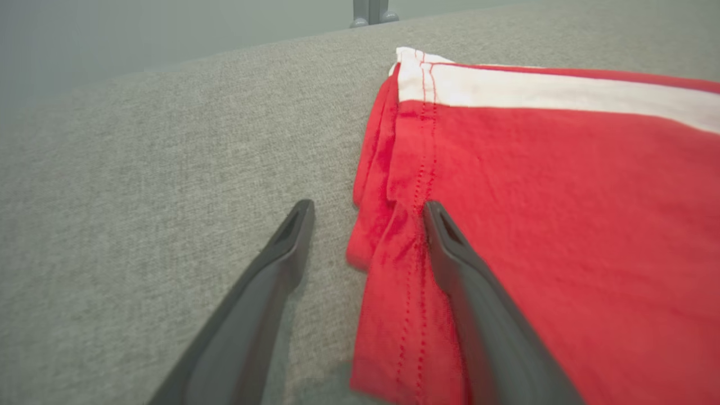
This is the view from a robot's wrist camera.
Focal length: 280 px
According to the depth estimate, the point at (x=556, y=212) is 10.1 centimeters from the camera.
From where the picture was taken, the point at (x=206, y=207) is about 10.9 centimeters away.
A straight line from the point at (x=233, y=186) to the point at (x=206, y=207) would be 1.3 centimeters long.
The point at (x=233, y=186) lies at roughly 11.5 centimeters from the camera.
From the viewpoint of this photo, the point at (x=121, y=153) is 12.9 centimeters away.
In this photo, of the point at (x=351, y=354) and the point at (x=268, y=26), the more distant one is the point at (x=268, y=26).
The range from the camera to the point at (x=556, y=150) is 11.6 centimeters.
